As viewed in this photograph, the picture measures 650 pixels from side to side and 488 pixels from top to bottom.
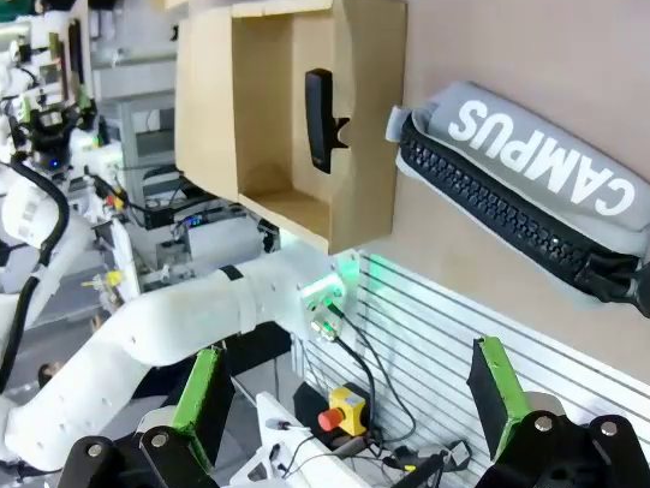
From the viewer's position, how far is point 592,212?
241 mm

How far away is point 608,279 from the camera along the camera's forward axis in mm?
219

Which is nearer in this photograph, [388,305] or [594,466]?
[594,466]

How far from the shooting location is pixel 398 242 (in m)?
0.44

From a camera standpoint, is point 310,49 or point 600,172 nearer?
point 600,172

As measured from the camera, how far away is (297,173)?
50.6cm

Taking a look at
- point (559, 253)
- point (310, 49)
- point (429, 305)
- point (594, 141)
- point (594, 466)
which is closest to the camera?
point (594, 466)

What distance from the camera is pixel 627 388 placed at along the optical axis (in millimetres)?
371

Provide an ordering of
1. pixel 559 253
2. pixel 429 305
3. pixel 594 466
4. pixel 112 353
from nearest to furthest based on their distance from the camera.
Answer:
pixel 594 466
pixel 559 253
pixel 112 353
pixel 429 305

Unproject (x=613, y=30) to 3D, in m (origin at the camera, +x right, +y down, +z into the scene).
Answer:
(0.197, -0.146, 0.228)

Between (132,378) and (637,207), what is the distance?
0.60 m

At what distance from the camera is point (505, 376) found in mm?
111

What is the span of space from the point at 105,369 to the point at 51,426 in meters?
0.12

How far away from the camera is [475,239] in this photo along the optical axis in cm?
37.1

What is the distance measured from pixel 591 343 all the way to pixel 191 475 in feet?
1.13

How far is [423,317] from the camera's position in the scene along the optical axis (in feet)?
2.06

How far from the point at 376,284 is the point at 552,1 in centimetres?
50.2

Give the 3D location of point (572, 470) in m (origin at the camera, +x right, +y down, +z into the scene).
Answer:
(0.057, 0.052, 0.081)

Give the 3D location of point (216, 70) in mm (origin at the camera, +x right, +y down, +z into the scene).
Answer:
(-117, -188, 440)

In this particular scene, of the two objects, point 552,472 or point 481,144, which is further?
point 481,144

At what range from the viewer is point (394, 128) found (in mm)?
311

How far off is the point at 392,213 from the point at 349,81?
0.14 metres

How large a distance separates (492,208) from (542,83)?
117 millimetres
